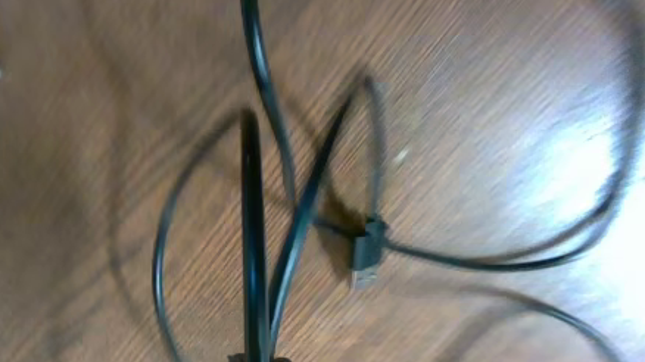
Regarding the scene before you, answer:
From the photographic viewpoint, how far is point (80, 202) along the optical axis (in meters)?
0.199

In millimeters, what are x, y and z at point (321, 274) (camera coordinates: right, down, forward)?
(-1, 41, 210)

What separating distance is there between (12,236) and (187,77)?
10.8 centimetres

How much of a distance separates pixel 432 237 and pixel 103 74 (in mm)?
155

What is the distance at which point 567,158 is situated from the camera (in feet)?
0.683

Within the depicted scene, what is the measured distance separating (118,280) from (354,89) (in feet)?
0.435

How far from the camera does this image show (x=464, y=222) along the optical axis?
210 mm

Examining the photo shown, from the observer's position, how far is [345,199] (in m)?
0.206

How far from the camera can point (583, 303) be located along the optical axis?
21.8 centimetres

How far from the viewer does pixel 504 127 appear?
20.5 cm

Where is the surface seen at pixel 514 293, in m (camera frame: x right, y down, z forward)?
(0.083, 0.049, 0.216)

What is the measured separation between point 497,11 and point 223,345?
18.1 centimetres

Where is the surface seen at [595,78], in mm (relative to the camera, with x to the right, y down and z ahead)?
(107, -40, 204)

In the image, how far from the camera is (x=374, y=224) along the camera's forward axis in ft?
0.674

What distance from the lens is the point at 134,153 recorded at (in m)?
0.197

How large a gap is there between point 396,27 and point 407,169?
0.188 feet

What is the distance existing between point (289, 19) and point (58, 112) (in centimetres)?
10.5

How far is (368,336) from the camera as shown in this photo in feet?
0.707
